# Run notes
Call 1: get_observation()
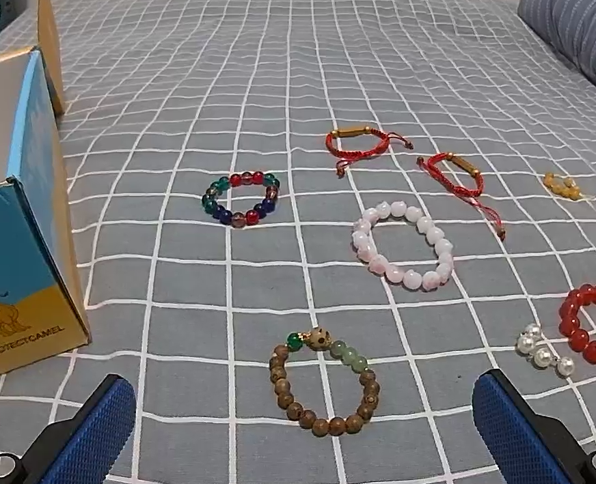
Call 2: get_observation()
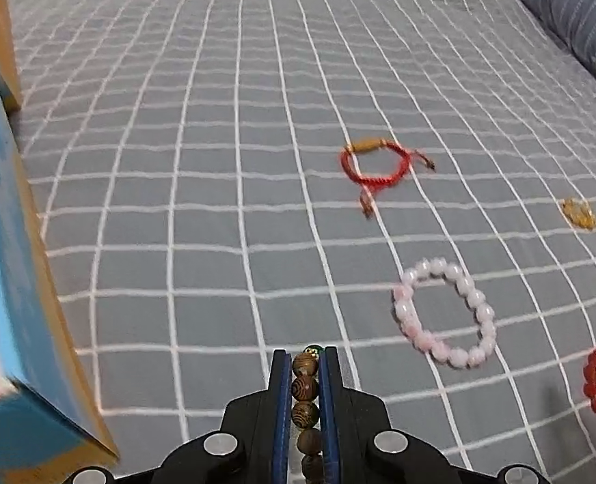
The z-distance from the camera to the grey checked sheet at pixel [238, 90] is 41.0 centimetres.
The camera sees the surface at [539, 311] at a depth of 26.4 centimetres.
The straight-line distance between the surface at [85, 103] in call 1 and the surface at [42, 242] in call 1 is 41.1 centimetres.
